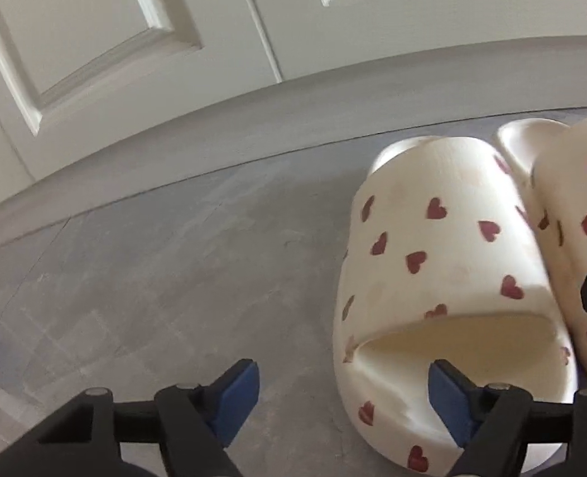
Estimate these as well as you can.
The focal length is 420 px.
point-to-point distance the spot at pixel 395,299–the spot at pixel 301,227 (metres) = 0.18
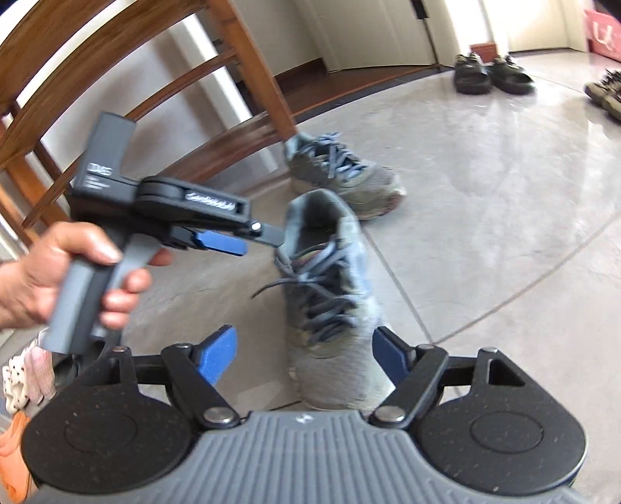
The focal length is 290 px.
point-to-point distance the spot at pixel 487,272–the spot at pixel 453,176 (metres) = 0.19
